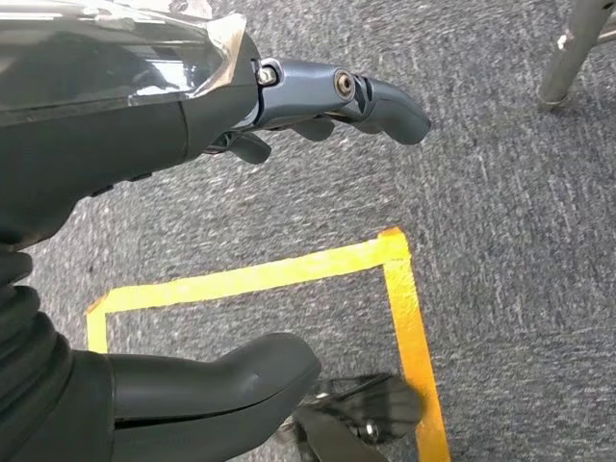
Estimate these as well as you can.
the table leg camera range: 0.172 m
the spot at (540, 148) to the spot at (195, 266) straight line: 0.216 m
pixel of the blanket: no blanket in this image
